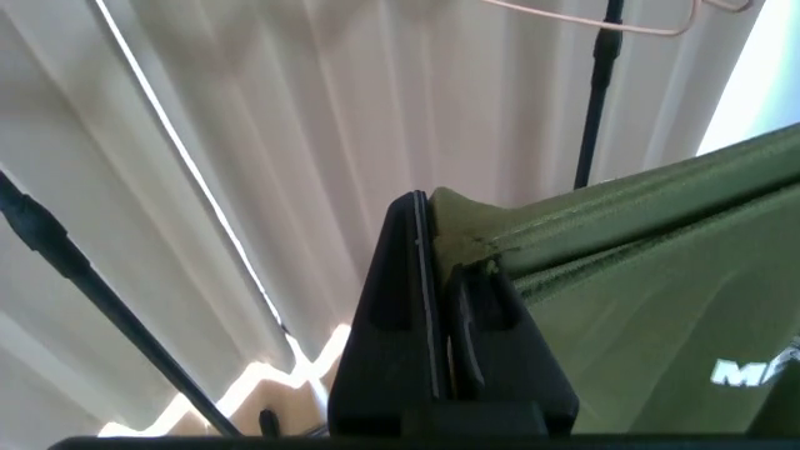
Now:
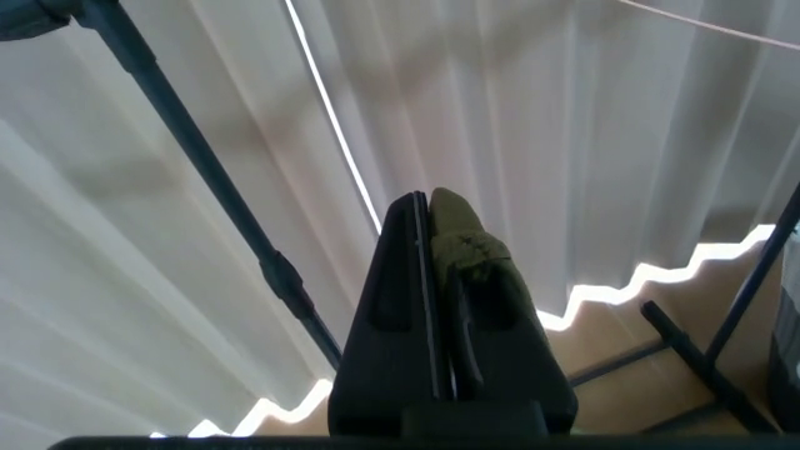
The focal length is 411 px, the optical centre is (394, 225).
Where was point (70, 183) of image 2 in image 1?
out of view
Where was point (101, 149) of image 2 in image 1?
out of view
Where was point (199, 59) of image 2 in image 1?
out of view
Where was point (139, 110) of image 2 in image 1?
out of view
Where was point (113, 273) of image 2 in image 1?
out of view
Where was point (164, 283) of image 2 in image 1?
out of view
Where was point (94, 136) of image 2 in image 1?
out of view
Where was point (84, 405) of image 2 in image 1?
out of view
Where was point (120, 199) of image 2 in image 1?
out of view
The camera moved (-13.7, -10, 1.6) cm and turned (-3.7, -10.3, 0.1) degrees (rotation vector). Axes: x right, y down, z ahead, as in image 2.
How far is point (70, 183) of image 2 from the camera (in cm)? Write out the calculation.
In image 1: out of view, so can't triangulate
Depth by eye ≈ 62.9 cm
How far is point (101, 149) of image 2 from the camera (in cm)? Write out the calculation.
In image 1: out of view, so can't triangulate
Depth by eye ≈ 60.7 cm
